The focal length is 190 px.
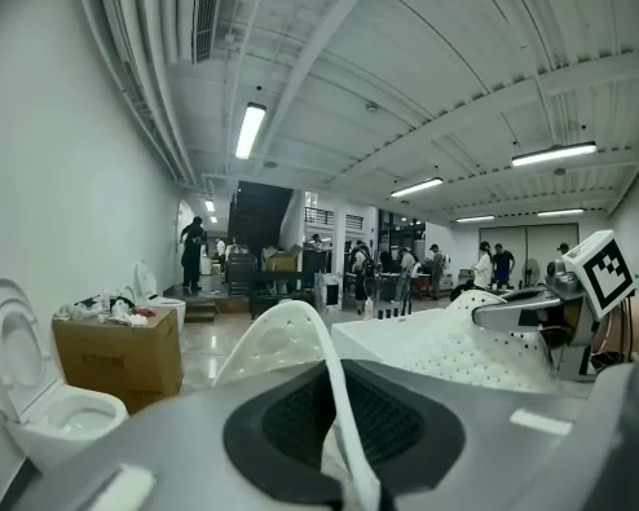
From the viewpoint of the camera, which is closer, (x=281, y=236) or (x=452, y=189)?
(x=452, y=189)

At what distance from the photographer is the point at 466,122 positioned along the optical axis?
1598mm

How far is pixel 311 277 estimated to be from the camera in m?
4.554

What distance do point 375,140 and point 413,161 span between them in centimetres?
92.0

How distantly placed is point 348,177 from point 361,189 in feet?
3.855

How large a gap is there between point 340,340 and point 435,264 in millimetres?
4955

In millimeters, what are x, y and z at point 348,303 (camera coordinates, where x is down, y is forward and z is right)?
(1230, 4855, 736)

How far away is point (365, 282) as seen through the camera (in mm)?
4031

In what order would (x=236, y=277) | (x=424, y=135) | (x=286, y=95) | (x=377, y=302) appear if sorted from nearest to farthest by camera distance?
(x=286, y=95), (x=424, y=135), (x=236, y=277), (x=377, y=302)

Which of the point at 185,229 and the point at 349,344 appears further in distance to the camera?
the point at 185,229

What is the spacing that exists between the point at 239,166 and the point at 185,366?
11.461 feet

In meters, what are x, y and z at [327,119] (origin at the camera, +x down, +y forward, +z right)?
(-1.796, 2.296, 0.084)

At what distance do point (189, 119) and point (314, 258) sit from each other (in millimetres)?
3551

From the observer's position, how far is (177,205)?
390.5 centimetres

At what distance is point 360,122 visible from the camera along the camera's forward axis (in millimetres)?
2284

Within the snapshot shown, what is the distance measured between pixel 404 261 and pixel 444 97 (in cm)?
404.2

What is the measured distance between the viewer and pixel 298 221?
4556mm

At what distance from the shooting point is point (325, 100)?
6.348 ft

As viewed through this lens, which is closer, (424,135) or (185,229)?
(424,135)

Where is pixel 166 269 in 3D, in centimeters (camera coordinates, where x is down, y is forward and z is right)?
(25.6, 341.5, -308.4)

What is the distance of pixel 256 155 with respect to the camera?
9.278 ft

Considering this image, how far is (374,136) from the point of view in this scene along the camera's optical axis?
100.37 inches

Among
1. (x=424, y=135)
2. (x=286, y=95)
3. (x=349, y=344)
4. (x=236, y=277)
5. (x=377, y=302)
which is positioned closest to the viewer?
(x=349, y=344)
